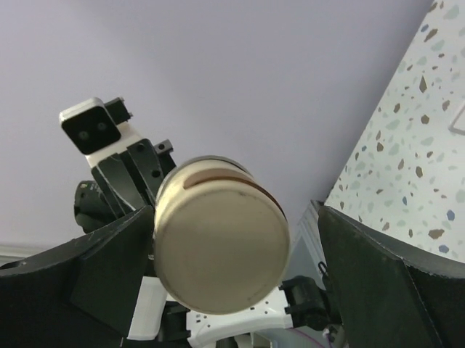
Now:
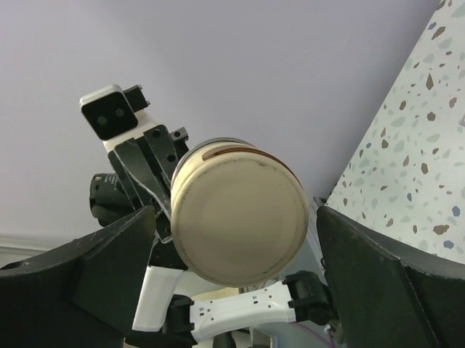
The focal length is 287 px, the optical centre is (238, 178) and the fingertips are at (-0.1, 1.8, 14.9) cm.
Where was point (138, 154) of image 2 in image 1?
[122, 170]
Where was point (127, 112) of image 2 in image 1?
[109, 125]
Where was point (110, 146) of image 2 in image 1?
[93, 161]
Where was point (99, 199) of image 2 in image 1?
[84, 207]
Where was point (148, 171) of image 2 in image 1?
[133, 188]
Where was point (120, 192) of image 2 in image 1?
[105, 204]
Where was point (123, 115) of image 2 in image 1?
[106, 129]
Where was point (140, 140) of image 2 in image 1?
[124, 154]
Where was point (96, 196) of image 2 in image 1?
[81, 204]
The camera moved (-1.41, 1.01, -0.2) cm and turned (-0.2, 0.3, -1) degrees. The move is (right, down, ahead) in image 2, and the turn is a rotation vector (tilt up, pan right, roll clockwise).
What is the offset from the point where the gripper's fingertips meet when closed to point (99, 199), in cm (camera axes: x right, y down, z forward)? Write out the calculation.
Same point in image 1: (84, 207)
Lens distortion: too large to triangulate
Depth ≈ 33.3 cm
Right of the camera = (x - centre x) * depth / focal length = (99 - 238) * 33.3 / 287 = -16.1 cm
Down from the camera = (y - centre y) * depth / focal length = (199 - 178) * 33.3 / 287 = 2.4 cm
Offset = (right, down, depth) - fingertips = (-16.1, 2.4, 33.3) - (-0.1, 1.8, 14.9) = (-16.0, 0.6, 18.4) cm
Would the fingertips close on that exact spot? no
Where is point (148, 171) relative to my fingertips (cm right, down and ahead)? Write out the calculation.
Same point in image 1: (133, 188)
Lens distortion: small
Without the rotation = (133, 188) rotated by (0.2, -0.3, 1) degrees = (131, 185)
Shift in x = 131 - 148 = -17 px
Pixels from centre = 131 - 238 = -107 px
Depth = (focal length * move right - pixels from centre * move ahead) / shift = (287 * (-1.41) - (-107) * (-0.2)) / (-17) = (-404.67 - 21.4) / (-17) = -426.07 / (-17) = 25.1 cm
Right of the camera = (x - centre x) * depth / focal length = (148 - 238) * 25.1 / 287 = -7.9 cm
Down from the camera = (y - centre y) * depth / focal length = (171 - 178) * 25.1 / 287 = -0.6 cm
Offset = (right, down, depth) - fingertips = (-7.9, -0.6, 25.1) - (-0.1, 1.8, 14.9) = (-7.8, -2.4, 10.2) cm
Would the fingertips close on that exact spot? no
